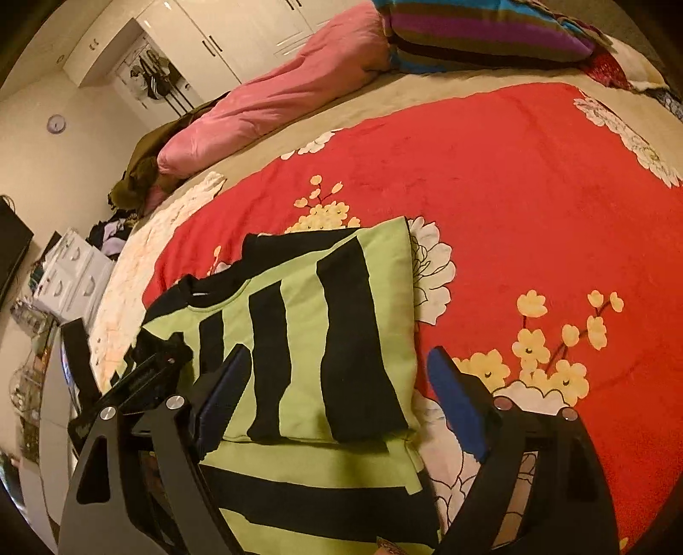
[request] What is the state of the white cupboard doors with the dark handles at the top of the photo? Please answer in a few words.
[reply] They are shut.
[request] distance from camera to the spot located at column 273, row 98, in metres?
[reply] 0.540m
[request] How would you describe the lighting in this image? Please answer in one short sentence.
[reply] The room is lit by warm, rather dim indoor light.
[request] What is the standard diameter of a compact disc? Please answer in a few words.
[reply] 12 centimetres
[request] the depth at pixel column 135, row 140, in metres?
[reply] 1.963m
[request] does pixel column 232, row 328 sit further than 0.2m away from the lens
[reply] Yes
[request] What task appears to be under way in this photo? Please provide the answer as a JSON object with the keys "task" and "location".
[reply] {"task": "folding a garment", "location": "on a bed"}
